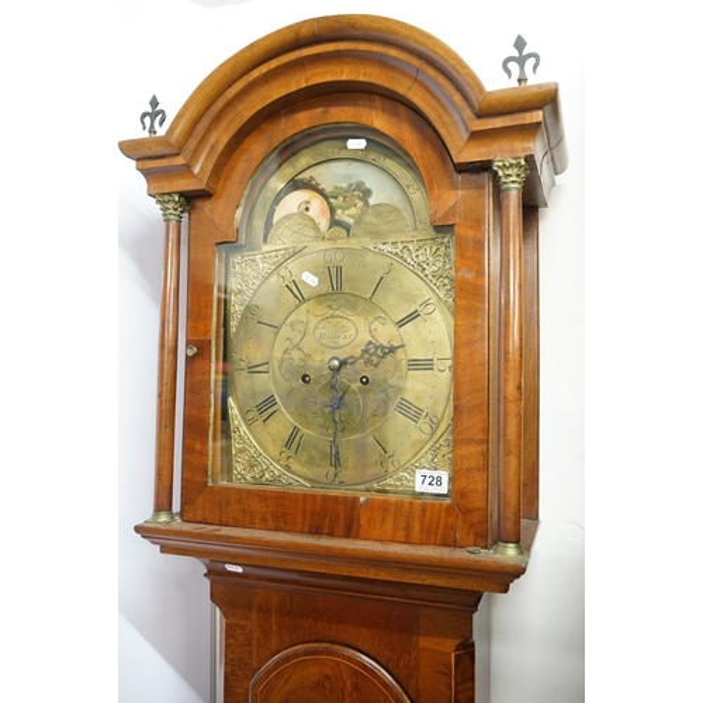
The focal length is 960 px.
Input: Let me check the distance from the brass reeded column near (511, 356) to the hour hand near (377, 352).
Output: 0.18 meters
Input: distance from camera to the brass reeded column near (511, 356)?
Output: 1.21 meters
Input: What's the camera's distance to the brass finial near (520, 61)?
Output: 1.23 meters
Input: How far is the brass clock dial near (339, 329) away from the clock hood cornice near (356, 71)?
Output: 0.35 meters
